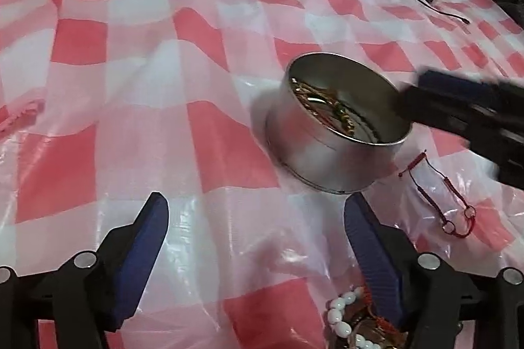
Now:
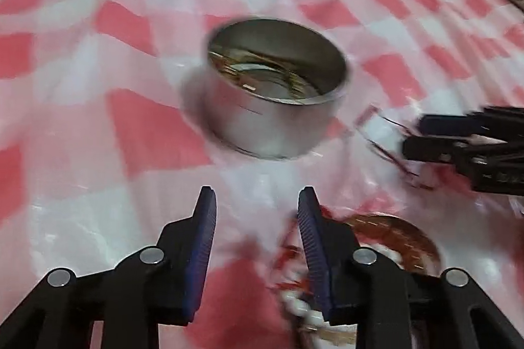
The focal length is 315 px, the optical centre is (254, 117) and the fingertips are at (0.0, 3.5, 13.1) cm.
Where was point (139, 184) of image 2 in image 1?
[213, 197]
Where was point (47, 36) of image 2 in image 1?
[119, 30]
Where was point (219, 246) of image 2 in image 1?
[278, 265]
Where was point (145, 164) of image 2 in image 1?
[219, 179]
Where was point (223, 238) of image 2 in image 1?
[282, 258]
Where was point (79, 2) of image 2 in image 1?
[153, 1]
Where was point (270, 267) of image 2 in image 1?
[321, 290]
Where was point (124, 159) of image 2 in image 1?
[199, 171]
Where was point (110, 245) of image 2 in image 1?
[178, 253]
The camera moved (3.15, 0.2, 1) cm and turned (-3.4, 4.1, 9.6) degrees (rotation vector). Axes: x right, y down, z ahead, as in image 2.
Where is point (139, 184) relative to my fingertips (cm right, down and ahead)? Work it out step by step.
Match in image 1: (213, 197)
Lens distortion: too large to triangulate
Depth by eye ≈ 15.0 cm
Right of the camera ≈ -5.8 cm
Down from the camera ≈ 3.4 cm
Offset = (right, down, depth) - fingertips = (-5.8, 3.4, 15.0) - (0.0, 3.5, 13.1) = (-5.8, -0.1, 1.9) cm
Between the fingers? no
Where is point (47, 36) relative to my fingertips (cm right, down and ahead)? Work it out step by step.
Match in image 1: (119, 30)
Lens distortion: too large to triangulate
Depth by eye ≈ 20.7 cm
Right of the camera ≈ -16.5 cm
Down from the camera ≈ -6.4 cm
Offset = (right, down, depth) - fingertips = (-16.5, -6.4, 20.7) - (0.0, 3.5, 13.1) = (-16.5, -9.9, 7.6) cm
Between the fingers? no
